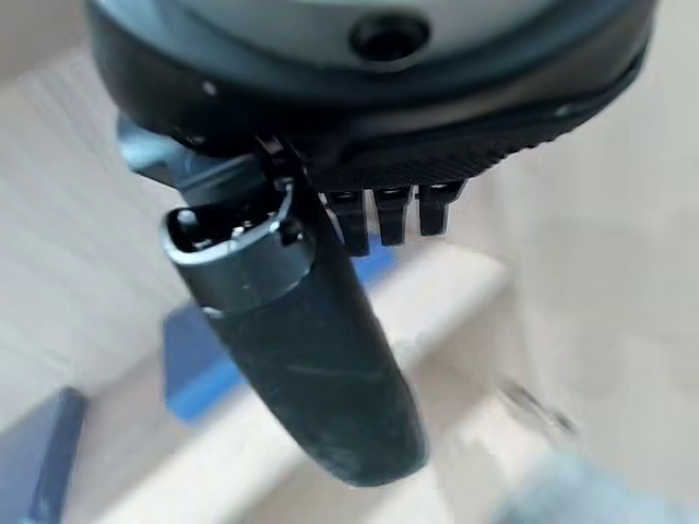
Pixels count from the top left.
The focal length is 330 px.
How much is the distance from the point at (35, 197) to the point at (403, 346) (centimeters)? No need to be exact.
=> It comes to 43 cm.
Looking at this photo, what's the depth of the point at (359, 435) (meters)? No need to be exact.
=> 0.08 m.
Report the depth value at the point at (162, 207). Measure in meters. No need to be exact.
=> It's roughly 0.42 m from the lens.
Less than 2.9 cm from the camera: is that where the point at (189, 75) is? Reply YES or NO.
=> NO
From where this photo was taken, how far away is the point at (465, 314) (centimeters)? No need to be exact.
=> 27 cm from the camera.
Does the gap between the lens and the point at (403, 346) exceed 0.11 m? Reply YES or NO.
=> YES
